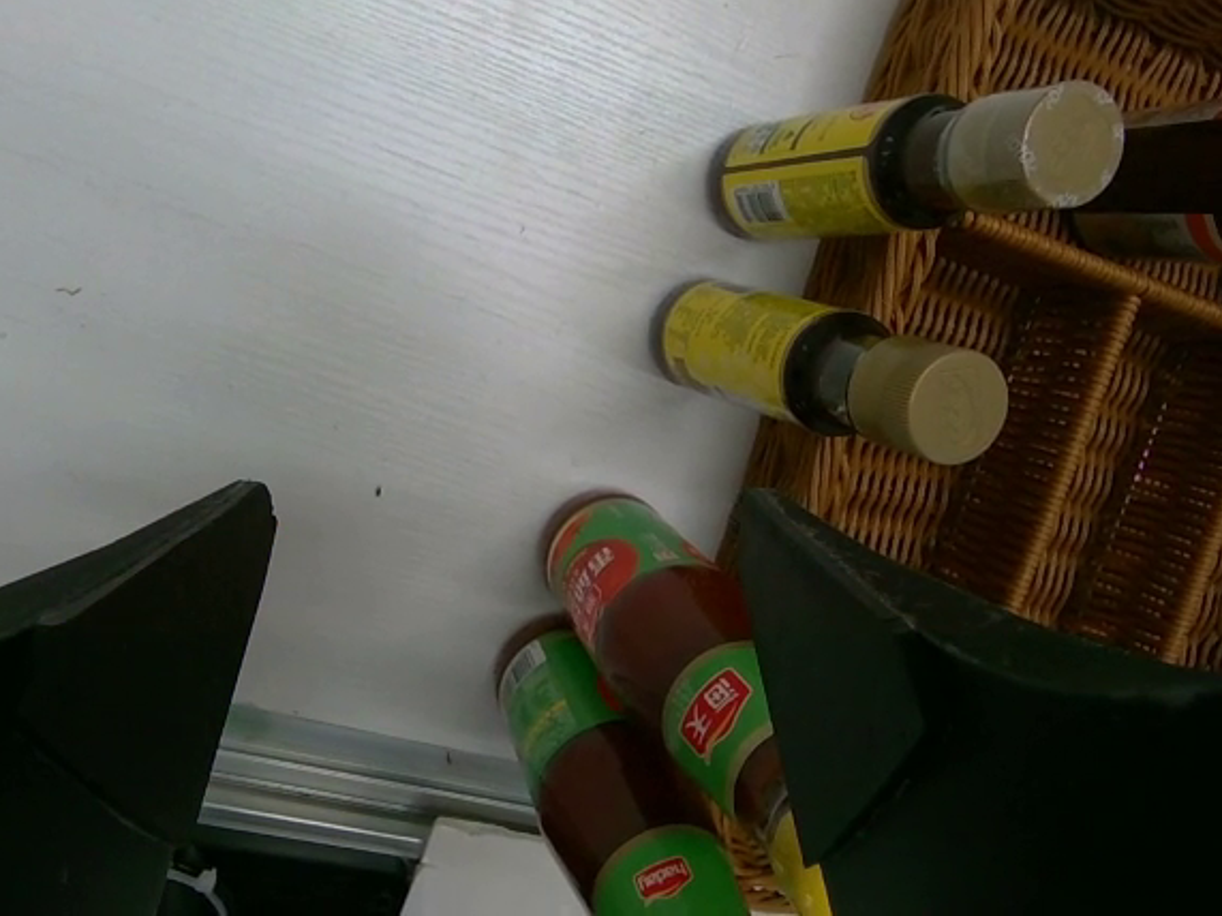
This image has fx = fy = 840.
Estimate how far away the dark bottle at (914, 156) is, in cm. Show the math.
True size ≈ 3.4 cm
Endpoints: (907, 99), (923, 227)
Size in the image = sqrt((923 - 907)^2 + (227 - 99)^2) = 129 px
Depth = focal length * true size / size in the image = 840 * 3.4 / 129 = 22.1 cm
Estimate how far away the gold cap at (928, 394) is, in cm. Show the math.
True size ≈ 2.6 cm
Endpoints: (916, 454), (939, 345)
Size in the image = sqrt((939 - 916)^2 + (454 - 345)^2) = 111 px
Depth = focal length * true size / size in the image = 840 * 2.6 / 111 = 19.7 cm
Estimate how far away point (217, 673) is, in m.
0.126
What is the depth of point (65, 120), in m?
0.275
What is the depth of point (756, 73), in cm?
32.2
